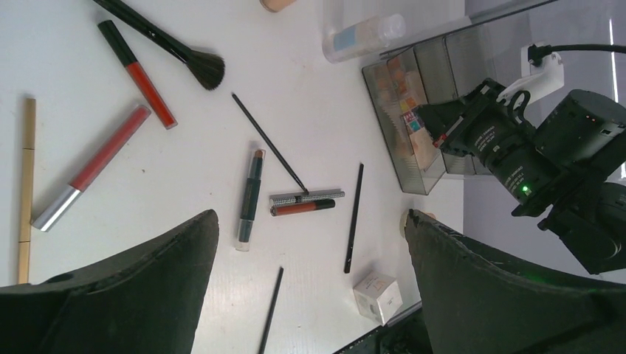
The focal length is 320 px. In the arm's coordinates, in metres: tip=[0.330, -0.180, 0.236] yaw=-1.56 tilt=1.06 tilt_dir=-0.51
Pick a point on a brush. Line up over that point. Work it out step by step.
Brush: at (205, 63)
Spot straight below the gripper: (165, 192)
Gap right in the picture ≈ 0.035 m
Gap up in the picture ≈ 0.133 m
Picture right, in the arm's axes = (cos(yaw), sin(yaw)) = (cos(-1.56), sin(-1.56)) = (0.011, -1.000)
Picture up, in the arm's axes = (-sin(yaw), cos(yaw)) = (1.000, 0.011)
Move = gap right × picture right + gap up × picture up = 0.035 × (0.011, -1.000) + 0.133 × (1.000, 0.011) = (0.133, -0.034) m
New position = tip + move = (0.330, -0.180) + (0.133, -0.034) = (0.463, -0.214) m
Length of the move = √(0.133² + (-0.034)²) = 0.137 m
Lined up already (within 0.02 m)? 0.137 ≥ 0.02, so no
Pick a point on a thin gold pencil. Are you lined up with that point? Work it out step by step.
Thin gold pencil: at (29, 107)
Spot straight below the gripper: (165, 192)
Gap right in the picture ≈ -0.102 m
Gap up in the picture ≈ 0.072 m
Picture right, in the arm's axes = (cos(yaw), sin(yaw)) = (cos(-1.56), sin(-1.56)) = (0.011, -1.000)
Picture up, in the arm's axes = (-sin(yaw), cos(yaw)) = (1.000, 0.011)
Move = gap right × picture right + gap up × picture up = -0.102 × (0.011, -1.000) + 0.072 × (1.000, 0.011) = (0.071, 0.103) m
New position = tip + move = (0.330, -0.180) + (0.071, 0.103) = (0.401, -0.077) m
Length of the move = √(0.071² + 0.103²) = 0.125 m
Lined up (within 0.02 m)? 0.125 ≥ 0.02, so no
